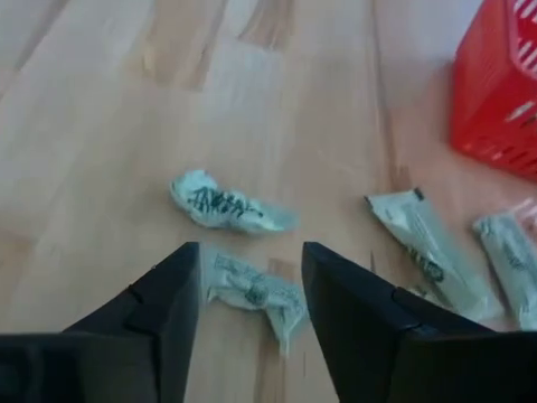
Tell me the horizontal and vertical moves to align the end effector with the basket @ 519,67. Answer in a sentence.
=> Getting the TCP in line with the basket takes 10.6cm right and 5.4cm up.
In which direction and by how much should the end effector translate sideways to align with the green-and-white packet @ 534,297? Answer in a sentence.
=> In the left-right direction, the green-and-white packet @ 534,297 is displaced from the claw by 11.4cm right.
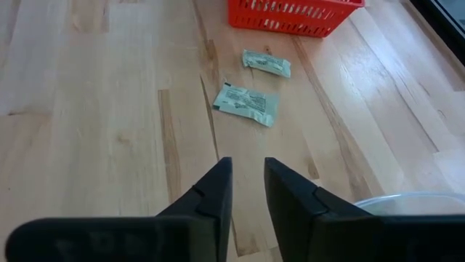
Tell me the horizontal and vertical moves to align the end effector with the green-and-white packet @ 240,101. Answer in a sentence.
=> Getting the TCP in line with the green-and-white packet @ 240,101 takes 0.2cm left and 0.1cm up.
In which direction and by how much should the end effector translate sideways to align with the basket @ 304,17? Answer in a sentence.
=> In the left-right direction, the basket is displaced from the claw by 7.1cm right.
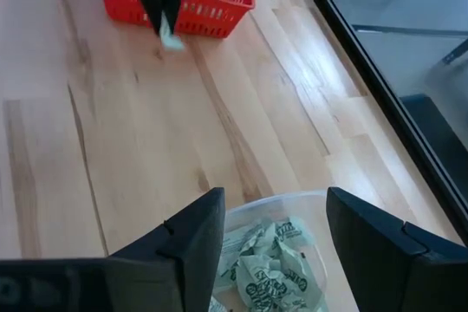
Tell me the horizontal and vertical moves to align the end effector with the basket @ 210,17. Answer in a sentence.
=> Getting the TCP in line with the basket @ 210,17 takes 5.8cm left and 8.6cm up.
